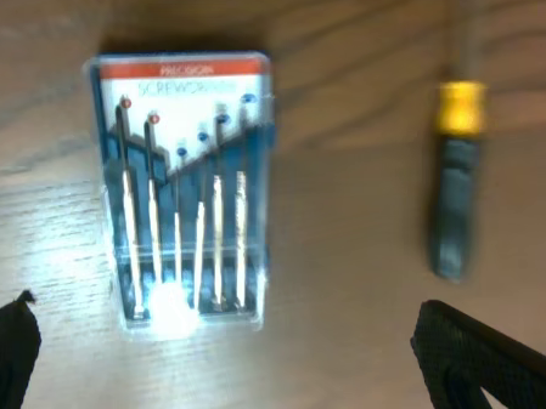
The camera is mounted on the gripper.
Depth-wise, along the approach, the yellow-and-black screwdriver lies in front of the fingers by 97 millimetres.
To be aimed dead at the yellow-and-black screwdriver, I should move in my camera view up.
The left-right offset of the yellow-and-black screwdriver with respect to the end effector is 104 millimetres right.
